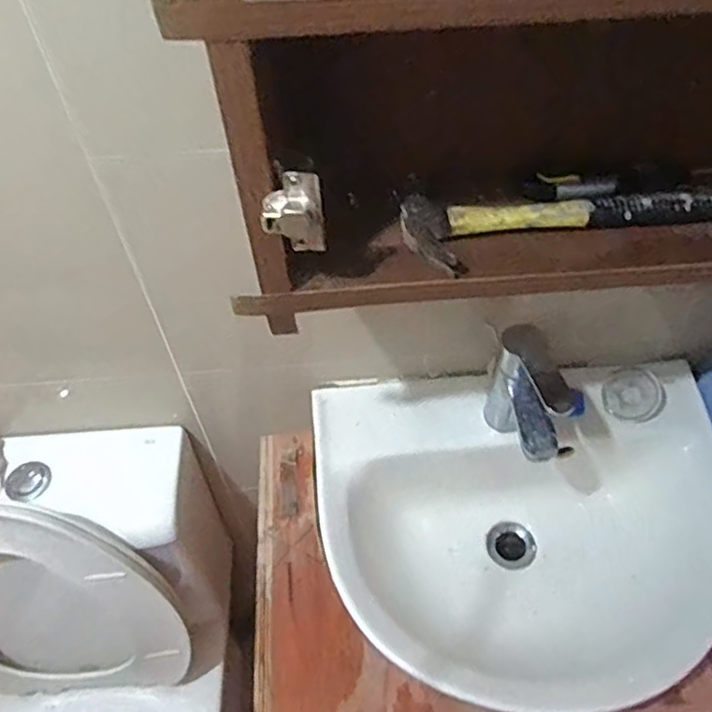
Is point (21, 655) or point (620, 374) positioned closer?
point (620, 374)

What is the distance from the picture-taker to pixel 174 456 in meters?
0.825

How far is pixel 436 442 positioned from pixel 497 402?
8.6cm

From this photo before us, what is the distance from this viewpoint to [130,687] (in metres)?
0.928

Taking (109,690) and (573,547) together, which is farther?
(109,690)

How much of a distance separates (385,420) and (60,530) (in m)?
0.385

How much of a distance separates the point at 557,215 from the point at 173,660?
77.0 cm

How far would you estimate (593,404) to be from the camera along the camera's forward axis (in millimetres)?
774

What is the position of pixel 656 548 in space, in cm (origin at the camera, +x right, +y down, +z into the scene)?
(35.8, 23.0, 75.6)

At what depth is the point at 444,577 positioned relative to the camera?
783 mm

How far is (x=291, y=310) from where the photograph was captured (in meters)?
0.503

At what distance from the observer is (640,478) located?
2.557ft

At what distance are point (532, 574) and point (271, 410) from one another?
402 mm

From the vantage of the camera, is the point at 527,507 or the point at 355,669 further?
the point at 527,507

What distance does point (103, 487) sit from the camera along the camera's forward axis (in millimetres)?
807

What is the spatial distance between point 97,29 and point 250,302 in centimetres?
23.2

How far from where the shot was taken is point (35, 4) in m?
0.469

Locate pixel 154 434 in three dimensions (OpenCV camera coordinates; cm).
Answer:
(-26.1, 10.2, 84.5)

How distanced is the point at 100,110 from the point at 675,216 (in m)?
0.465

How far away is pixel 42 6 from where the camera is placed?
472 millimetres

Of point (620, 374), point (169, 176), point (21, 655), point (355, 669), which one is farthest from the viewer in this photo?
point (21, 655)

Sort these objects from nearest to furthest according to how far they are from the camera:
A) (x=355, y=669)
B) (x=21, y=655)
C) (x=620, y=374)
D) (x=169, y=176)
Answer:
1. (x=169, y=176)
2. (x=355, y=669)
3. (x=620, y=374)
4. (x=21, y=655)

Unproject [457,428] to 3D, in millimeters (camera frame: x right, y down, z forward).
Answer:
(122, 87, 777)
